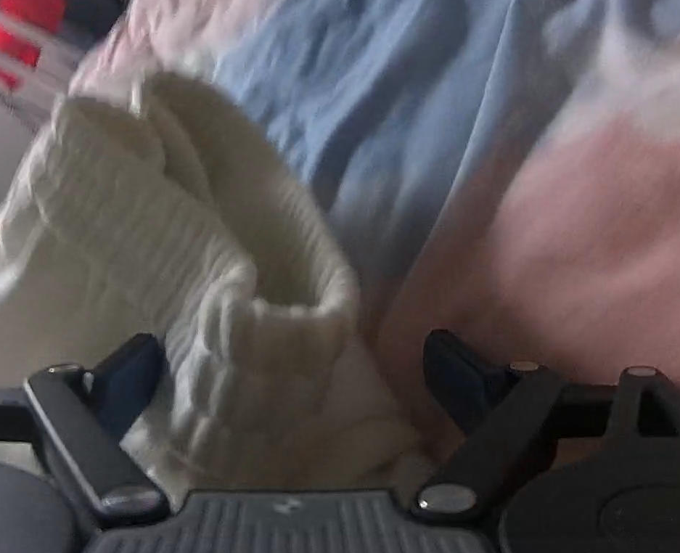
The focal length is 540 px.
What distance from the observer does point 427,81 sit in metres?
0.204

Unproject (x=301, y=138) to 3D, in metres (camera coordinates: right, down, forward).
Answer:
(-0.018, -0.065, 0.249)

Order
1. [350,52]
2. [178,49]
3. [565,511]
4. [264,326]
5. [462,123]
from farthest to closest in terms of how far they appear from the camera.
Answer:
[178,49] > [350,52] > [462,123] > [264,326] > [565,511]

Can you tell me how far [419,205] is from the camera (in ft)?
0.612

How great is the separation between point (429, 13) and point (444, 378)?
6.49 inches

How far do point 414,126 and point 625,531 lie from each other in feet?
0.570

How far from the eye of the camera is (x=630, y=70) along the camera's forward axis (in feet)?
0.456

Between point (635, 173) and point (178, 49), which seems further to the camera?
point (178, 49)

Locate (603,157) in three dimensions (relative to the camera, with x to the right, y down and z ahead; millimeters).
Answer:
(75, -32, 138)

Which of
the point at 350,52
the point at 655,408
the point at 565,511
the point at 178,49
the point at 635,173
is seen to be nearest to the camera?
the point at 565,511

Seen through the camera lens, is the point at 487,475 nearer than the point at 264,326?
Yes

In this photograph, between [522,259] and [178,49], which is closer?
[522,259]

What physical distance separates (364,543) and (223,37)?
1.194ft

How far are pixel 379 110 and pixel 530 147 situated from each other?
0.253ft

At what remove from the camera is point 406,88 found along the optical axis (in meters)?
0.210

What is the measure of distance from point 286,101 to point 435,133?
10.9cm

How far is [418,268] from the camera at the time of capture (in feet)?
0.576

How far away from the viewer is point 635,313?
118mm

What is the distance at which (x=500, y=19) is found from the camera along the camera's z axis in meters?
0.188

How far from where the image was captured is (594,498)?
57 millimetres

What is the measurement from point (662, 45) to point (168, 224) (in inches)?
6.02

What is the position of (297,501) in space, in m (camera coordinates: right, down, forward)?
(-0.005, 0.027, 0.060)

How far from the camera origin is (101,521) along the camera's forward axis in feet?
0.182
